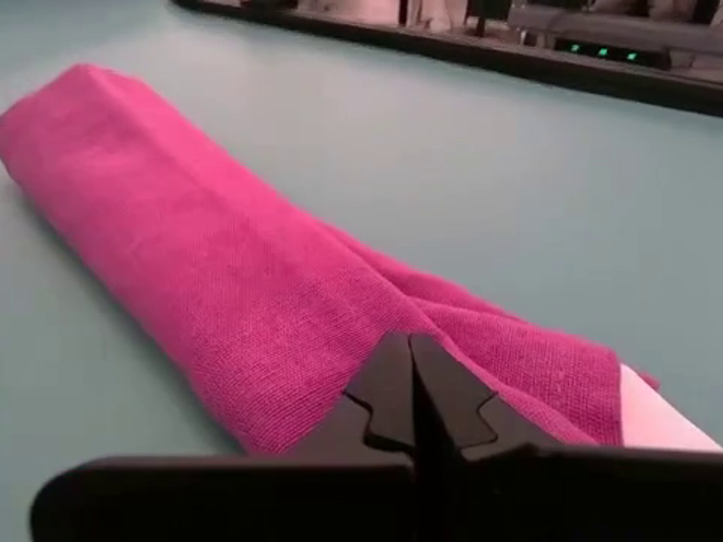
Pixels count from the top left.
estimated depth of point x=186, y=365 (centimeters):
15.5
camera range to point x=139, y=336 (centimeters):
17.7
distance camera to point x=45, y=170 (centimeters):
22.1
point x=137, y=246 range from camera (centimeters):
18.4
